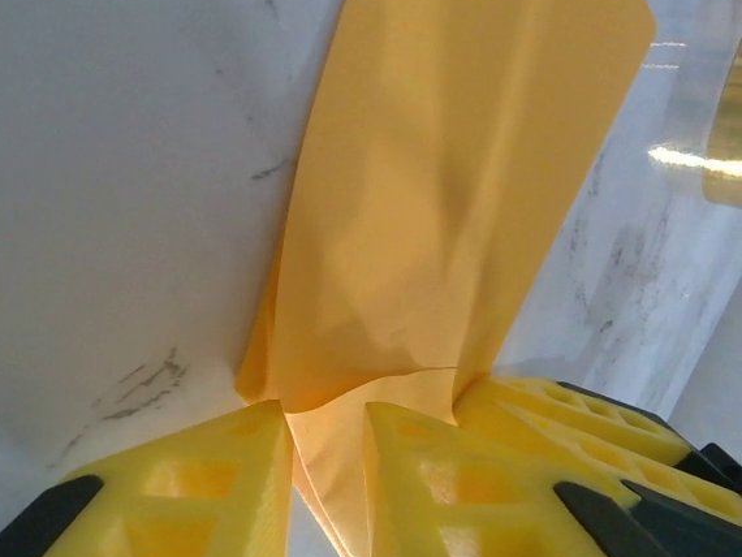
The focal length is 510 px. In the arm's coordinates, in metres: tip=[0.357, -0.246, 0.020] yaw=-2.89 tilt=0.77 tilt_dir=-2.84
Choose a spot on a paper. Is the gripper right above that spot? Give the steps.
Paper: at (456, 194)
Spot straight below the gripper: (300, 406)
Offset right in the image ≈ 0.045 m
Offset up in the image ≈ 0.034 m
Image right, in the arm's axes = (cos(yaw), sin(yaw)) = (cos(-2.89), sin(-2.89)) = (-0.969, -0.249)
Image up, in the arm's axes = (-sin(yaw), cos(yaw)) = (0.249, -0.969)
Move = offset right * image right + offset up * image up = 0.045 * (-0.969, -0.249) + 0.034 * (0.249, -0.969) = (-0.035, -0.044) m
Target = tip + move = (0.357, -0.246) + (-0.035, -0.044) = (0.322, -0.290) m
Distance to move = sqrt((-0.035)^2 + (-0.044)^2) = 0.056 m
Lined up (within 0.02 m)? 0.056 >= 0.02, so no
